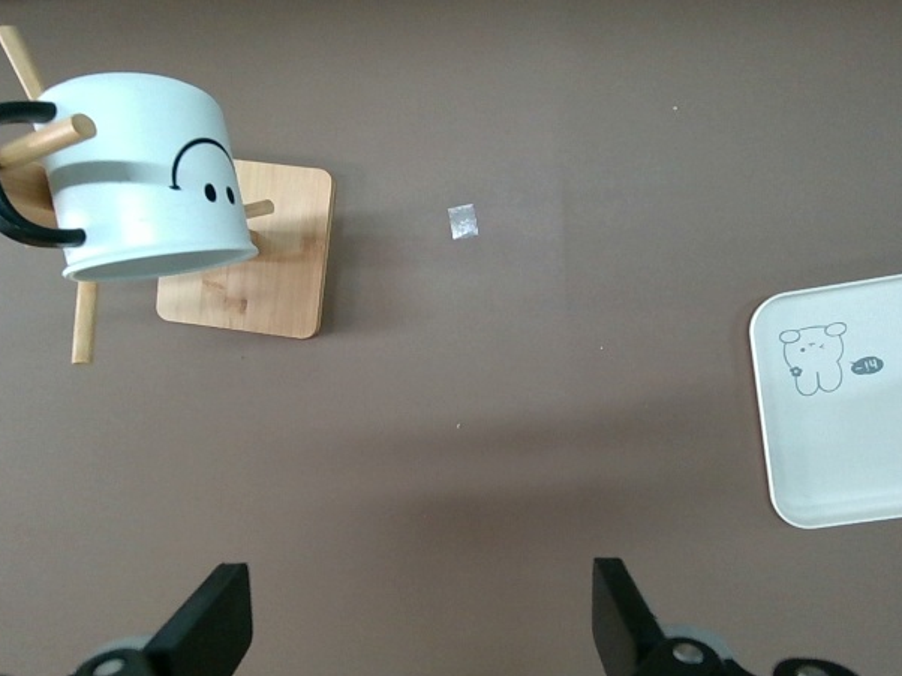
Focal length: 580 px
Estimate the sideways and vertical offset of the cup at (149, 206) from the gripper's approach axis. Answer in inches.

It's 5.4 in to the left and 4.8 in up.

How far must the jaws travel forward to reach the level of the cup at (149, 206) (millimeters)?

120 mm.

